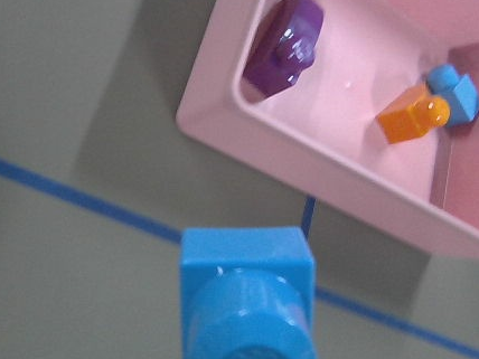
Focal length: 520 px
check: width of the orange block < 36 mm? Yes or no?
No

